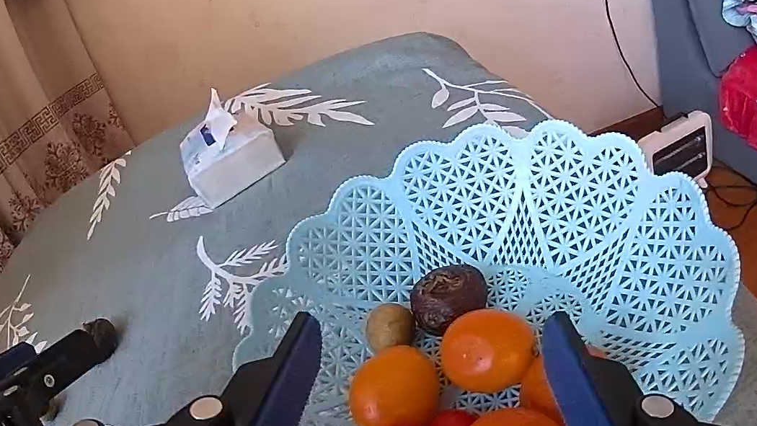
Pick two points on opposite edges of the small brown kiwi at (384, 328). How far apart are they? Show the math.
Actual size ≈ 2.5 cm
Edge pixels: (365, 334), (414, 320)
Size in pixels = √((414 − 365)² + (334 − 320)²) = 51 px
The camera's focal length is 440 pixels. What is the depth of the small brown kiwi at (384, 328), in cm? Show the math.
Depth = focal length × actual size / size in pixels = 440 × 2.5 / 51 = 21.6 cm
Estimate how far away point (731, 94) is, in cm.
106.3
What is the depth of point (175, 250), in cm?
36.2
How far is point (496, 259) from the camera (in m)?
0.24
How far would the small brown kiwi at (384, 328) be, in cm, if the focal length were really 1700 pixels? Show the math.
Depth = focal length × actual size / size in pixels = 1700 × 2.5 / 51 = 83.3 cm
